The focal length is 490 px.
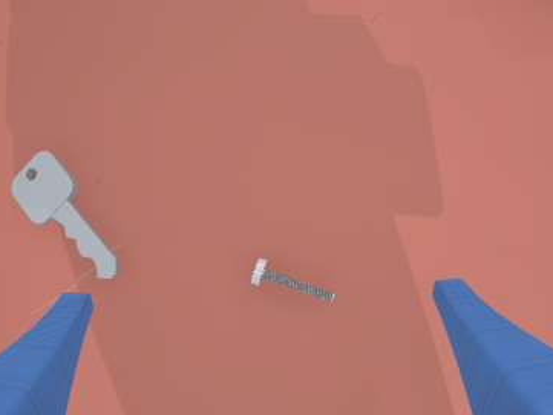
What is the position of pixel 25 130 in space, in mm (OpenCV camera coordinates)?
(-82, -25, 146)

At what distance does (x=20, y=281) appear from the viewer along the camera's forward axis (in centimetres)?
14.1

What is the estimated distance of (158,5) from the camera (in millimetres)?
148

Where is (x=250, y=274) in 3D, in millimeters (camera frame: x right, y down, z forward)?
(-7, 19, 137)

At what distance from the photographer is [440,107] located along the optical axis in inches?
5.45

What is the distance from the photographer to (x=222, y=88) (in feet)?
0.470

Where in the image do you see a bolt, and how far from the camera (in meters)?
(287,281), 0.132 meters

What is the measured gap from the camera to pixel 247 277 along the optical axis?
0.137m

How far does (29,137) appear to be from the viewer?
14.6 centimetres

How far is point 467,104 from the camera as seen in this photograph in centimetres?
13.8

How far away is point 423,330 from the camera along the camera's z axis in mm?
132

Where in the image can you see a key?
(58,205)
